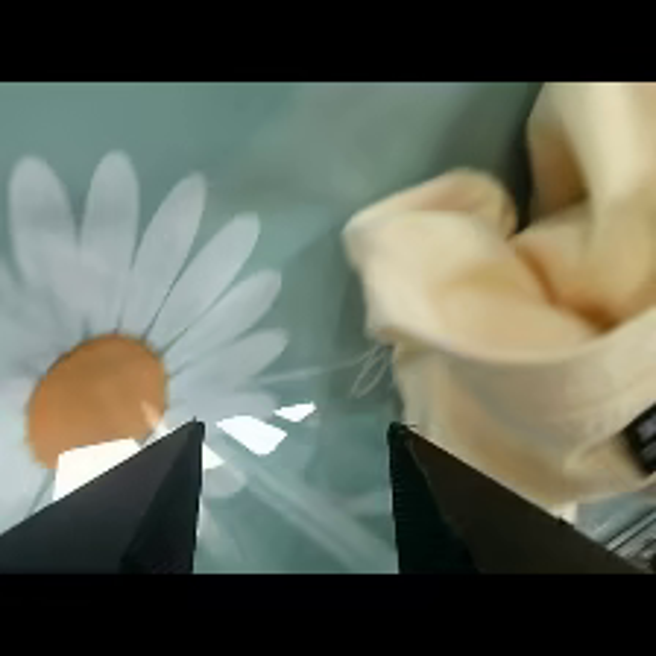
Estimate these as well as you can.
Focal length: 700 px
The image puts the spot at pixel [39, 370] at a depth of 16.4 centimetres.
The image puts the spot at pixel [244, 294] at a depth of 19.9 centimetres.
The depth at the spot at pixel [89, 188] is 15.8 centimetres.
